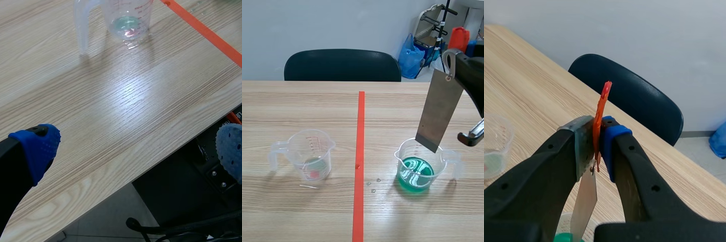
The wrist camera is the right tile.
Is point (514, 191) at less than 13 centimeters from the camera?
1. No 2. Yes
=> 2
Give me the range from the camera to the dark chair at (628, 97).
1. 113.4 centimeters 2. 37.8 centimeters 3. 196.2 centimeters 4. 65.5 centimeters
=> 4
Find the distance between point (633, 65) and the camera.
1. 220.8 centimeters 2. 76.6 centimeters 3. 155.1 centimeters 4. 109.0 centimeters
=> 4
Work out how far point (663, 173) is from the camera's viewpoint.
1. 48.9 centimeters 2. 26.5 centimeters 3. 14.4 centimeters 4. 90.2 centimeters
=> 1
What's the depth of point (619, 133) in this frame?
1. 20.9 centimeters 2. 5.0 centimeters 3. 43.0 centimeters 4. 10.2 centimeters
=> 4
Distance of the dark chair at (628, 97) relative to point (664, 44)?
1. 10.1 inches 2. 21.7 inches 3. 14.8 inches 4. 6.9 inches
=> 2
